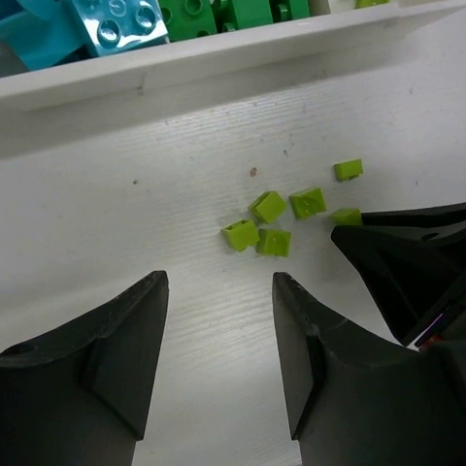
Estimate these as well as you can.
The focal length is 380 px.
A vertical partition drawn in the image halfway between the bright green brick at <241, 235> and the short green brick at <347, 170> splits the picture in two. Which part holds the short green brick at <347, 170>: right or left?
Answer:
Right
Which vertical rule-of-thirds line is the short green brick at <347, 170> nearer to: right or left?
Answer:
Right
